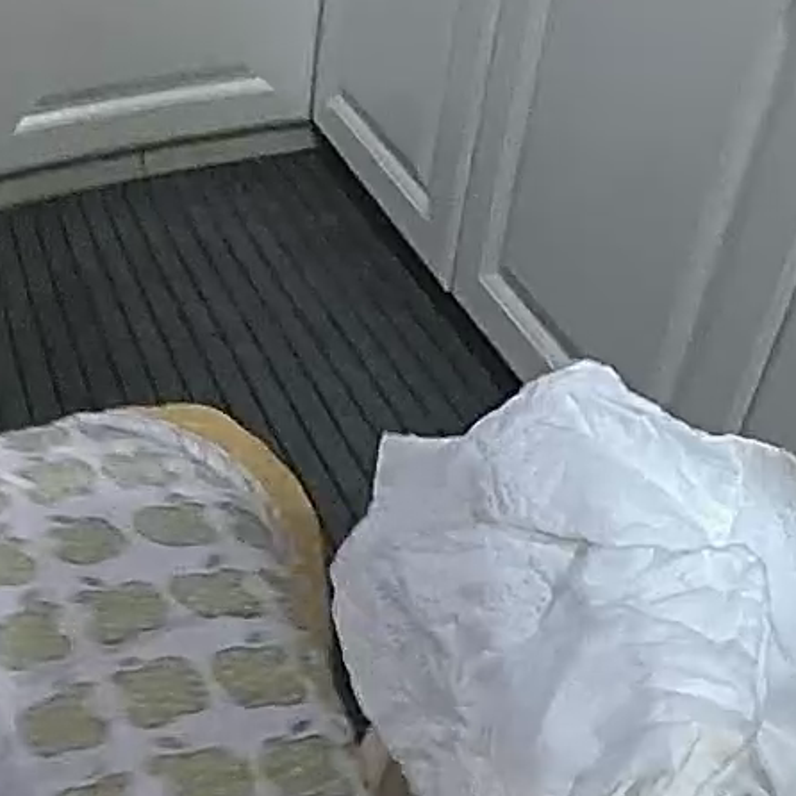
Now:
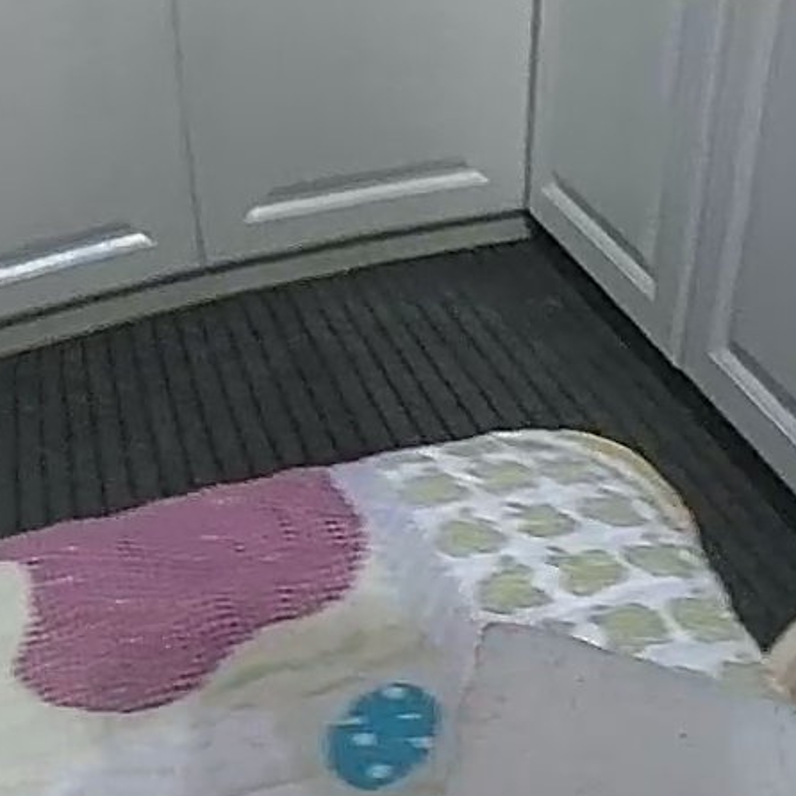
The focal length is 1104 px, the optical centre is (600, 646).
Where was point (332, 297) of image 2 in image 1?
[101, 211]
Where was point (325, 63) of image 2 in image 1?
out of view
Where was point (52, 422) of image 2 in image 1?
out of view
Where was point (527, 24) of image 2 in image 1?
out of view
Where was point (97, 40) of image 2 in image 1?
out of view
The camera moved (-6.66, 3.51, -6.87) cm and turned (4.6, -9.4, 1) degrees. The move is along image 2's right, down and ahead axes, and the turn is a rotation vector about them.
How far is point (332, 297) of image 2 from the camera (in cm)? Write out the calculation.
Match in image 1: (101, 211)
Lens distortion: too large to triangulate
Estimated depth ~ 140.5 cm
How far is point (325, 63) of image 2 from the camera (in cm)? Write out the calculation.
Match in image 1: out of view, so can't triangulate
Estimated depth ~ 122.3 cm
